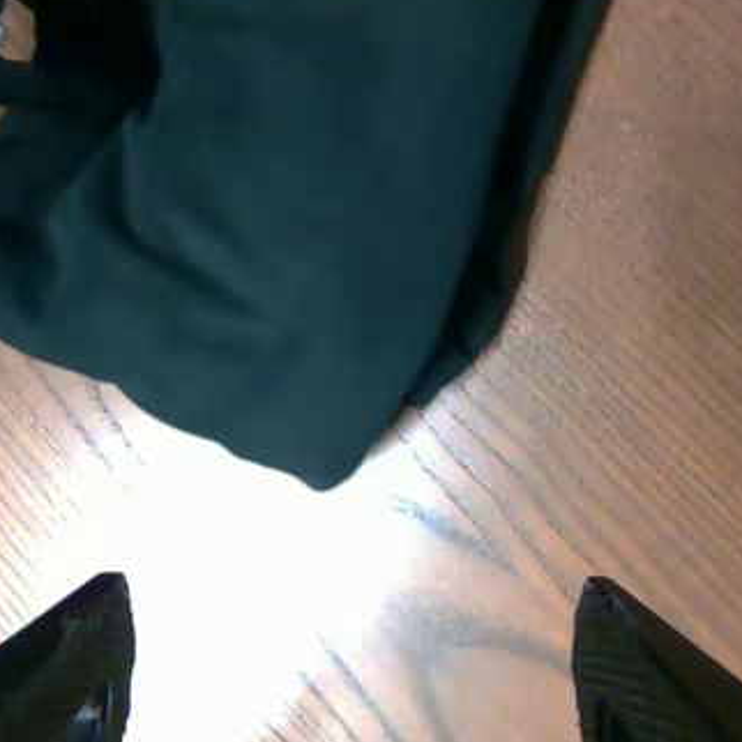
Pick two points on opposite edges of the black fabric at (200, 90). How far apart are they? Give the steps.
Real size ≈ 16.7 cm
Opposite edges: (32, 6), (510, 245)
Apparent size = √((510 − 32)² + (245 − 6)²) = 534 px
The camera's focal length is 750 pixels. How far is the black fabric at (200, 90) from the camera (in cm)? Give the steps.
Depth = focal length × real size ÷ apparent size = 750 × 16.7 ÷ 534 = 23.5 cm
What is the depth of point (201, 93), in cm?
24.6
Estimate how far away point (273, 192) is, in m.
0.241
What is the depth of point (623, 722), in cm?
8.0
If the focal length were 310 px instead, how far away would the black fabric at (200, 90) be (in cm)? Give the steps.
Depth = focal length × real size ÷ apparent size = 310 × 16.7 ÷ 534 = 9.7 cm
